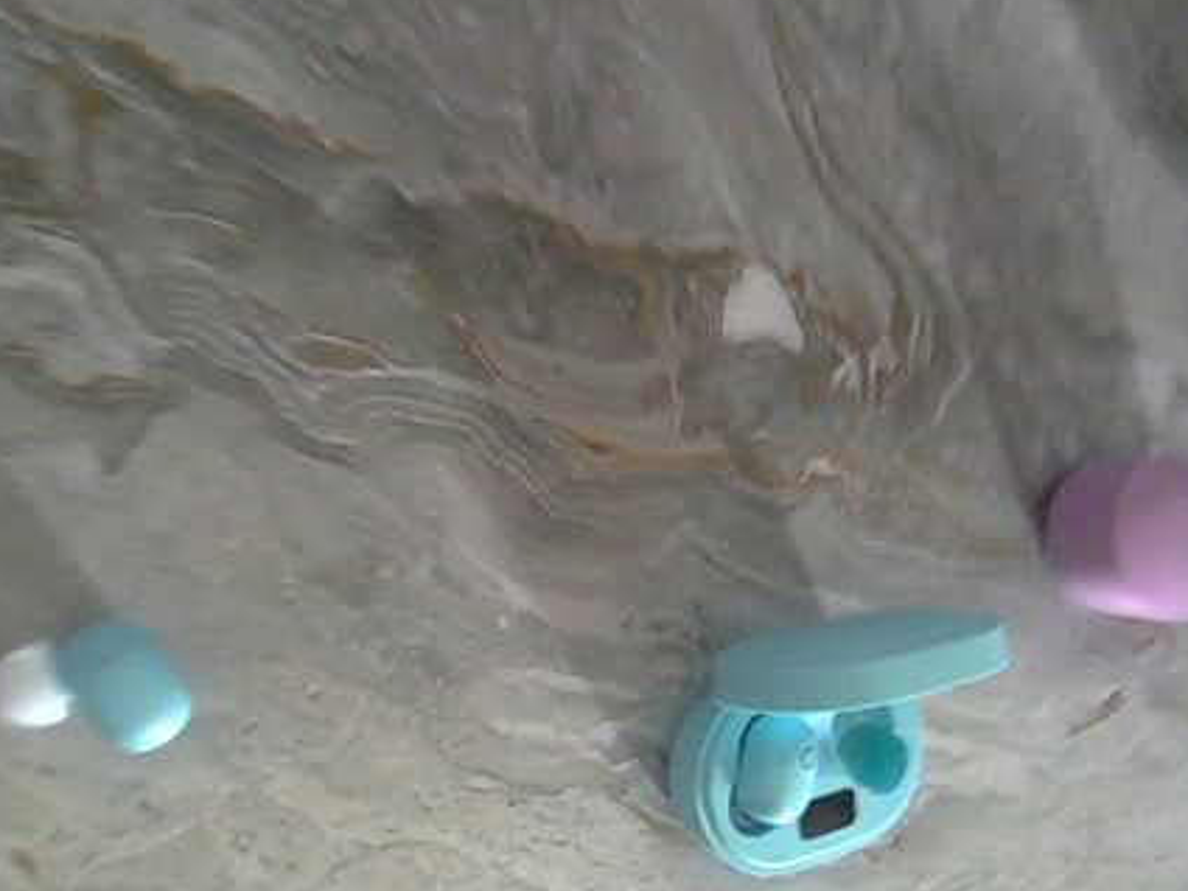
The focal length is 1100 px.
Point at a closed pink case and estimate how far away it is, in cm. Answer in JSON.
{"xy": [1150, 536], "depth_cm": 26.3}
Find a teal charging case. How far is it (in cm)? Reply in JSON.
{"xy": [813, 766], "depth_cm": 21.5}
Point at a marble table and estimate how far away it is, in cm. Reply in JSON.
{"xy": [399, 247], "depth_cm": 19.8}
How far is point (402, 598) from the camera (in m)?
0.20
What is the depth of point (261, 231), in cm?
18.6
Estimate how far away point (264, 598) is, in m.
0.19
